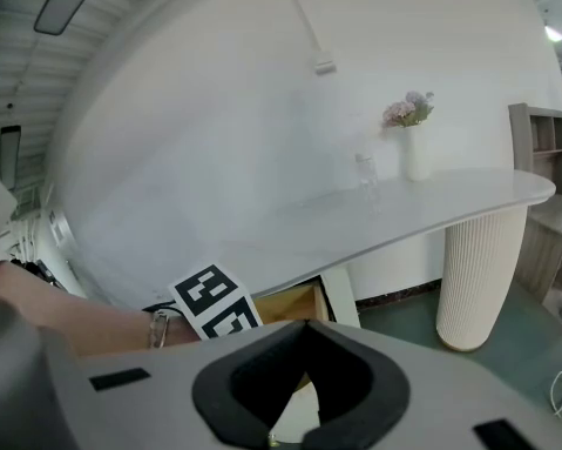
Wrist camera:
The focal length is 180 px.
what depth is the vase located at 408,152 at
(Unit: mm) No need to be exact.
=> Approximately 533 mm.
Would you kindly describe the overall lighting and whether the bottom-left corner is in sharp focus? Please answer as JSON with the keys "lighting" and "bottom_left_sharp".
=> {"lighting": "bright", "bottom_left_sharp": false}
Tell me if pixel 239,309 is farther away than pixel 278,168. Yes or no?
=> no
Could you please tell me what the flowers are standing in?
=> A white vase
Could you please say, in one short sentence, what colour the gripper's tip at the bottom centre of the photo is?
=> The gripper's tip is black.
